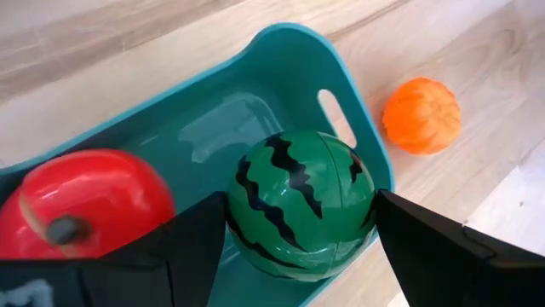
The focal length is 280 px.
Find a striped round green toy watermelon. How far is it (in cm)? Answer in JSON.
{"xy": [301, 188], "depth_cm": 8.8}
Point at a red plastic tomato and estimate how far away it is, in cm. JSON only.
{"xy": [91, 200], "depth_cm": 8.6}
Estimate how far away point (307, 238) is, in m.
0.086
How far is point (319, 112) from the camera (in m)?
0.149
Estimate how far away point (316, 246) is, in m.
0.087
